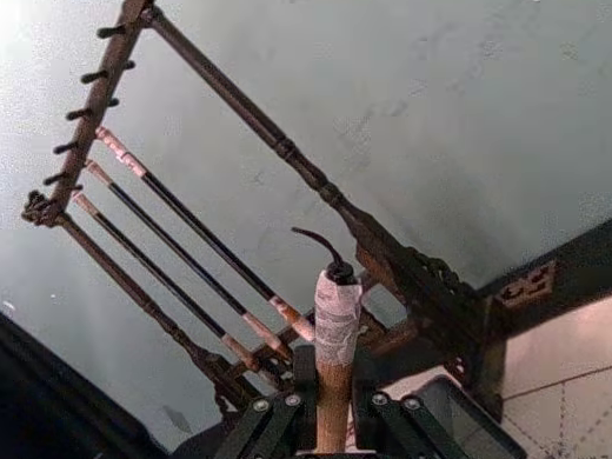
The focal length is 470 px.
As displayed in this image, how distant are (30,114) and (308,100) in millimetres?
399

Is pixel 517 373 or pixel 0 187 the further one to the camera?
pixel 0 187

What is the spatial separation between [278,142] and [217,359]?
250mm

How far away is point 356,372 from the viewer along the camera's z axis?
161 mm

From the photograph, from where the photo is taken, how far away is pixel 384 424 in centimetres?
14.5

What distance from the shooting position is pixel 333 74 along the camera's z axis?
37.5cm

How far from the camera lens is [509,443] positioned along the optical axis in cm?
23.0

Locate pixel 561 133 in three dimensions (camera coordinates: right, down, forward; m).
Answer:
(0.182, -0.068, 0.323)

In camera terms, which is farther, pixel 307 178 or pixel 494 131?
pixel 494 131

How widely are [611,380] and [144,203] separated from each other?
502 millimetres

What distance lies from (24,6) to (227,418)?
47.9cm

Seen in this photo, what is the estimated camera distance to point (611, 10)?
0.893 ft

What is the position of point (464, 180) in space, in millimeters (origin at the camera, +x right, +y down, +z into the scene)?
(130, -40, 376)

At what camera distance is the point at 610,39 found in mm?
281

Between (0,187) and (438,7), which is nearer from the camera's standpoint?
(438,7)

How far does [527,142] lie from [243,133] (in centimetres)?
25.5

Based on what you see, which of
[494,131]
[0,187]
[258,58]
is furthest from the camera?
[0,187]

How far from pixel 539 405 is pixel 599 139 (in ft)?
0.608

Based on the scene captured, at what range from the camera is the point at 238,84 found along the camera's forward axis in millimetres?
419

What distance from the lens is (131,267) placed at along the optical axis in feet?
2.239

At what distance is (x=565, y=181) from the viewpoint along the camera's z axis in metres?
0.340

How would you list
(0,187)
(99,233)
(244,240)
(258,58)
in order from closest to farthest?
(258,58) < (244,240) < (99,233) < (0,187)

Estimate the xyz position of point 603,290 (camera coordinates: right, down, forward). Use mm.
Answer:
(184, 38, 284)
